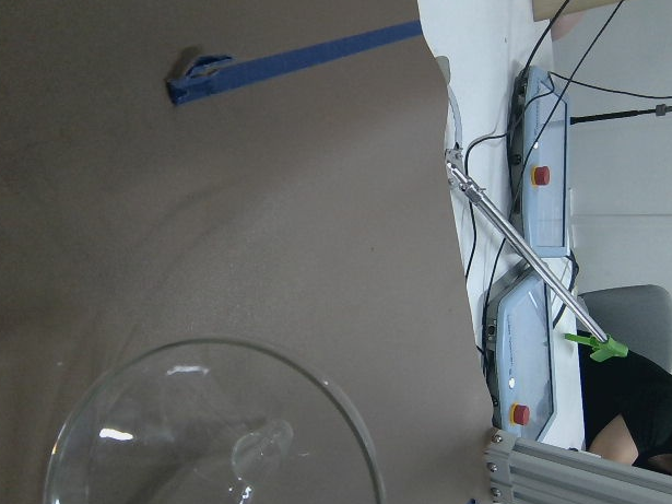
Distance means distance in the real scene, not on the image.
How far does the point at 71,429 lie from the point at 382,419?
208mm

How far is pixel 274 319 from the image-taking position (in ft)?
0.841

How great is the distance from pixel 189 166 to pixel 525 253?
1.989ft

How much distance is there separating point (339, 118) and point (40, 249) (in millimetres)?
175

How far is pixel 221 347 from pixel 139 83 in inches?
4.54

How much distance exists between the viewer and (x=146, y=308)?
201 mm

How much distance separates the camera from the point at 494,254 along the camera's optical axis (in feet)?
2.372

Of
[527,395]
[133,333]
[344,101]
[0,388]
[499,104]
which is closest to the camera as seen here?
[0,388]

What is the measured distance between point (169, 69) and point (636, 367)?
4.967 ft

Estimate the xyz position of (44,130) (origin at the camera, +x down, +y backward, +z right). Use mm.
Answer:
(-41, -170, -98)

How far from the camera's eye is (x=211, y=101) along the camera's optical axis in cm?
22.3

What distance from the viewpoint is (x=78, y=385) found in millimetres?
180

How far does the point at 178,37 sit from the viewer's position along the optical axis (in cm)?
20.9

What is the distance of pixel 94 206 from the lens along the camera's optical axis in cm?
18.4

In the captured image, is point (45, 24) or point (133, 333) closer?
point (45, 24)

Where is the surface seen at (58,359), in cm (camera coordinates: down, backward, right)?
(3.7, -17.5, -9.6)

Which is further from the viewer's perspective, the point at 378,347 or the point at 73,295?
the point at 378,347

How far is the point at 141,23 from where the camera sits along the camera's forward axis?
0.196 metres

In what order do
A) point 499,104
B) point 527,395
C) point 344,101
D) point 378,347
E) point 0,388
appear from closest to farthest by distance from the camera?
point 0,388 → point 344,101 → point 378,347 → point 499,104 → point 527,395

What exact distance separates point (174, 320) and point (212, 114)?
0.298 feet

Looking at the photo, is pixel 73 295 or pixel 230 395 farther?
pixel 230 395

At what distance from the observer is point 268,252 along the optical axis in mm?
252

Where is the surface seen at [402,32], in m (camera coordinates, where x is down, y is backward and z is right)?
(-0.146, -0.340, 0.044)
